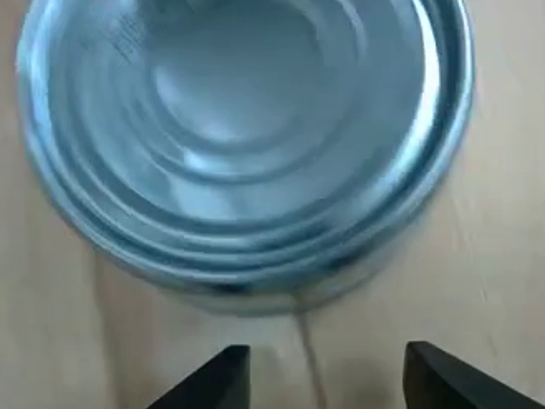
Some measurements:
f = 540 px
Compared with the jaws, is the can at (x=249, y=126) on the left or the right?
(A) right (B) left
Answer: (B) left
